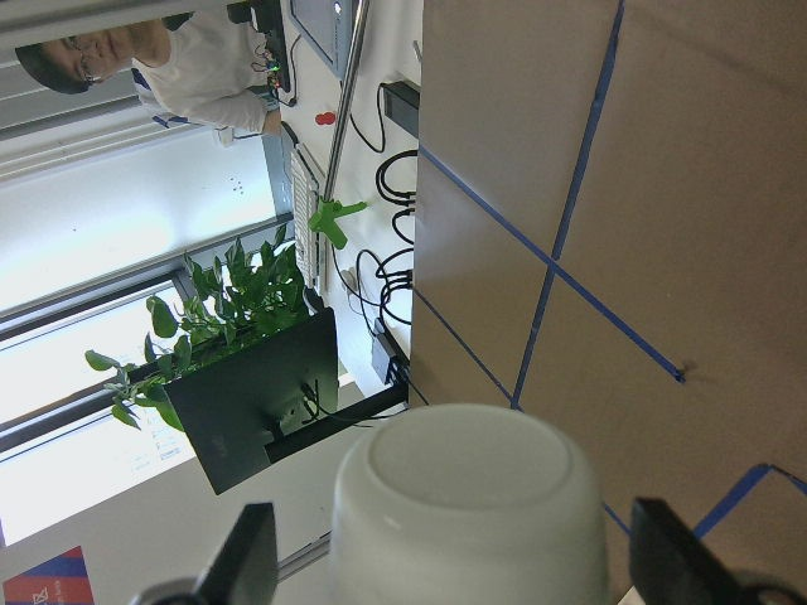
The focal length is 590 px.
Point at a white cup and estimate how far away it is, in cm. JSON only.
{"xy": [467, 504], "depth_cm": 11.3}
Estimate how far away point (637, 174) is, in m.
0.436
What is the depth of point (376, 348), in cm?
128.7
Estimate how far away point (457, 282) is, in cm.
74.6
